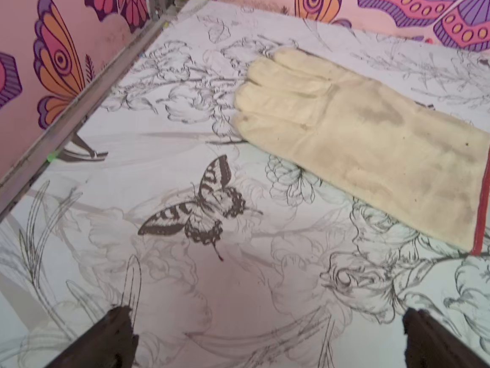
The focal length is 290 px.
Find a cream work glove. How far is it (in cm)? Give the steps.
Location: (412, 160)
Edges: (243, 84), (487, 197)
Apparent span = √((487 − 243)² + (197 − 84)²) = 269 px
Physical span ≈ 23.9 cm
Depth = focal length × physical span ÷ apparent span = 290 × 23.9 ÷ 269 = 25.8 cm
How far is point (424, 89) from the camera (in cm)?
32.9
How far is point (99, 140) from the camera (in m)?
0.26
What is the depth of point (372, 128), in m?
0.26
